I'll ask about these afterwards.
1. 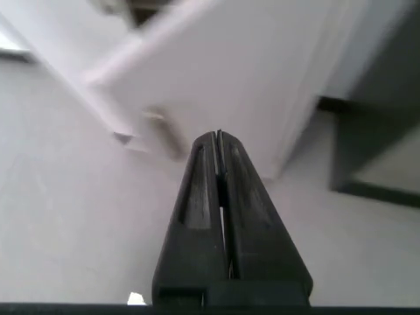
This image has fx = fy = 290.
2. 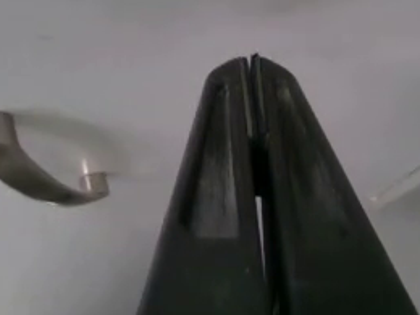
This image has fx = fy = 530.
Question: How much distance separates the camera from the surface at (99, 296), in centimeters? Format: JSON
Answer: {"answer_cm": 91.1}

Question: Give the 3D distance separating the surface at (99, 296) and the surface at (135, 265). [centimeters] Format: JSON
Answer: {"answer_cm": 7.7}

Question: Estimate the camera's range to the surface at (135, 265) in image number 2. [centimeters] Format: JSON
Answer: {"answer_cm": 91.6}

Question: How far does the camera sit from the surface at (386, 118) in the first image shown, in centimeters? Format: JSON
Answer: {"answer_cm": 62.5}

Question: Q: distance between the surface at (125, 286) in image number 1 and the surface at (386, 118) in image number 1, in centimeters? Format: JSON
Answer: {"answer_cm": 88.3}

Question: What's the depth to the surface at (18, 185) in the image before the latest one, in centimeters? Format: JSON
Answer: {"answer_cm": 106.0}

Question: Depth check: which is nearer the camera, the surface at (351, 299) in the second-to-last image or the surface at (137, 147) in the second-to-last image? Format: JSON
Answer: {"answer": "surface at (351, 299) in the second-to-last image"}

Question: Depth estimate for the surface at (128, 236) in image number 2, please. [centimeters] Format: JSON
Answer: {"answer_cm": 92.3}

